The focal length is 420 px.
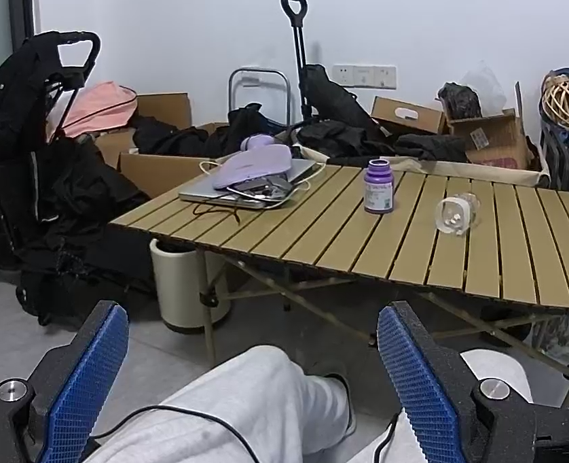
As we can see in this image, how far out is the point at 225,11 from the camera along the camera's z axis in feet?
5.369

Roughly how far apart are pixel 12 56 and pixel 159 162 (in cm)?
58.5

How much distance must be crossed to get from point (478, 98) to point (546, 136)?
0.918ft

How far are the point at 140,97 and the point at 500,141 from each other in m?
1.673

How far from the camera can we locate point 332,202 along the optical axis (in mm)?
907

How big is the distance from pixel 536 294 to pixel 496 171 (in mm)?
547

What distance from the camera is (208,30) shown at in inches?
67.05

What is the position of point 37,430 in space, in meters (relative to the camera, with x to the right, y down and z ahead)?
(-0.048, 0.041, 0.066)

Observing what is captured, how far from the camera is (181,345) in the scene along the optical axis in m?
1.211

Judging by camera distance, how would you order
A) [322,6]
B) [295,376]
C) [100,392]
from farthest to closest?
[322,6], [295,376], [100,392]

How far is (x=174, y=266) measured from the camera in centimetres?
115.3

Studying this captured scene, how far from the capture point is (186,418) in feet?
1.274

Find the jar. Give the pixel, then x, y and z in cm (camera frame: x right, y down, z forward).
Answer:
[458, 214], at (32.5, -2.6, 73.3)

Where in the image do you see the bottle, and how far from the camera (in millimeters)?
(379, 187), 807 millimeters

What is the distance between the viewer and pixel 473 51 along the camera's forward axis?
1.309 m

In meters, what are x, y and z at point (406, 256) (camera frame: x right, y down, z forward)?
(0.202, 0.044, 0.672)

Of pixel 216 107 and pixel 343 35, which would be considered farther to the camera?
pixel 216 107

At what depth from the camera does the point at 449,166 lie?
3.414 ft

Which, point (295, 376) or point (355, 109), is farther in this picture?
point (355, 109)
